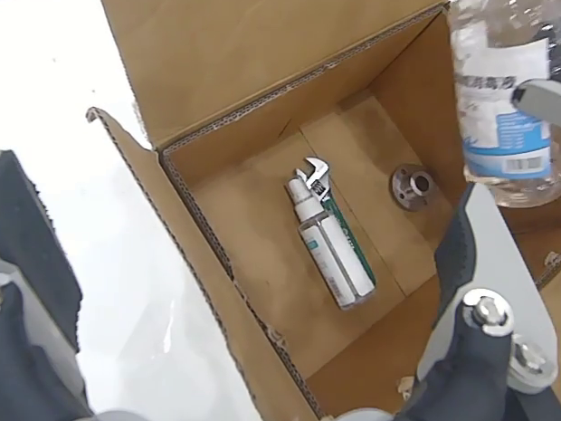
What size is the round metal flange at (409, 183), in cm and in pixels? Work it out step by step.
Real span ~ 5.3 cm
Opposite edges: (399, 168), (425, 205)
Span in pixels = sqrt((425 - 399)**2 + (205 - 168)**2) = 45 px
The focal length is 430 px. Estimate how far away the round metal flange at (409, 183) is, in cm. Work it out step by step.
Distance from the camera = focal length * real span / span in pixels = 430 * 5.3 / 45 = 50.6 cm
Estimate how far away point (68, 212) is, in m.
0.418
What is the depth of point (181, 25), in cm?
24.9
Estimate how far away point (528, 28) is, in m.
0.239
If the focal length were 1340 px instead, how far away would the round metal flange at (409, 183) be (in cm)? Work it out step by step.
Distance from the camera = focal length * real span / span in pixels = 1340 * 5.3 / 45 = 157.8 cm
